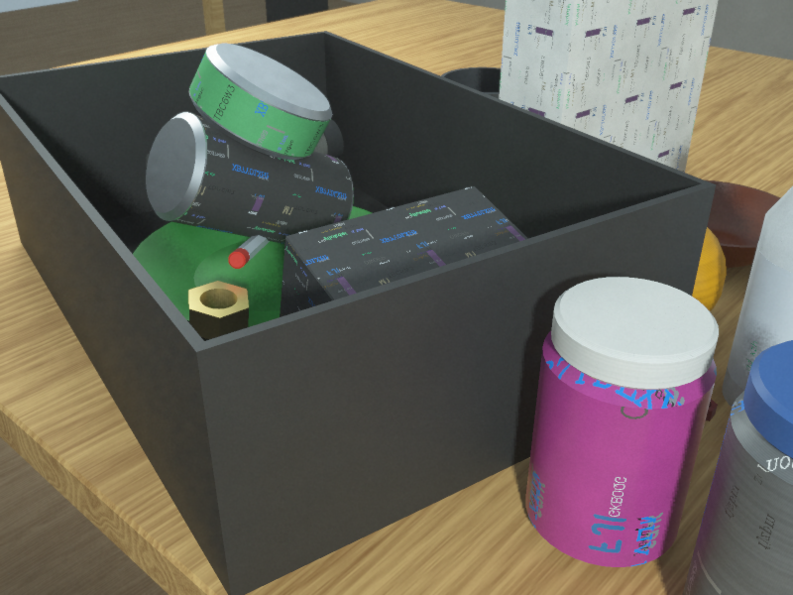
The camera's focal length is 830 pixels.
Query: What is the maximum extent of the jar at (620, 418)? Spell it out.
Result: One hundred eighteen millimetres
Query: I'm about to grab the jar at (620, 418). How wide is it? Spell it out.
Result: Sixty-three millimetres
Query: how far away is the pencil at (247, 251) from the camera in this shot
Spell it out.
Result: Four hundred eighty-eight millimetres
